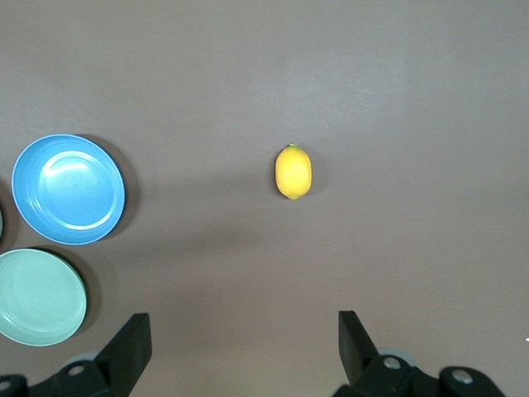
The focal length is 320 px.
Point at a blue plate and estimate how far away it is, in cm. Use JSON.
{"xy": [69, 189], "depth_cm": 57.0}
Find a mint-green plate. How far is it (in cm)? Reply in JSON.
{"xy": [43, 294], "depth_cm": 61.1}
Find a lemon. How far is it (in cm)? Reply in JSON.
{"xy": [293, 163], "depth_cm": 50.2}
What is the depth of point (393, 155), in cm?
55.8
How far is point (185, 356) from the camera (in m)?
0.636
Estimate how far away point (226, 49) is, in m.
0.530
